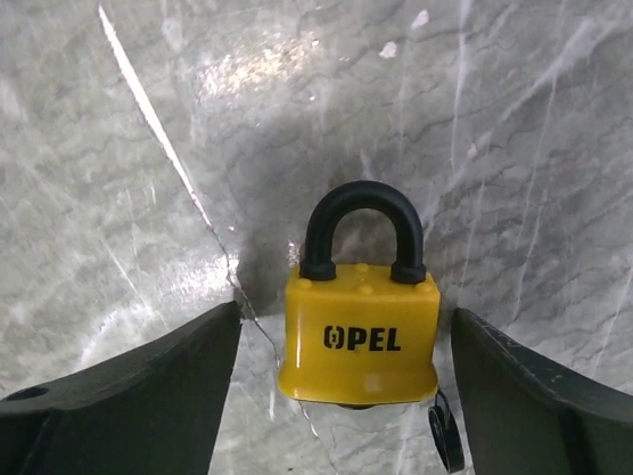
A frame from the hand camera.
fingertip-to-padlock distance - 2.6 cm.
